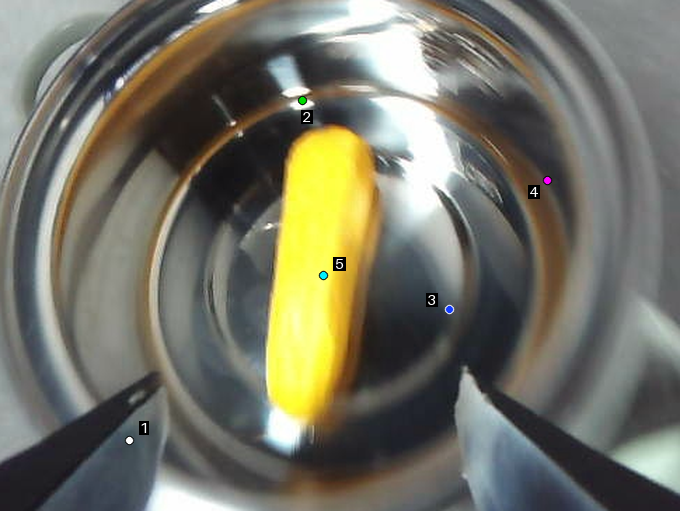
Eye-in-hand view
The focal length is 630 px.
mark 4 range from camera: 9.8 in
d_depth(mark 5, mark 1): 6.2 in
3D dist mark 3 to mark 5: 3.2 in
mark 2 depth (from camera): 12.3 in
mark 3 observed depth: 12.4 in
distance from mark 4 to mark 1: 7.7 in
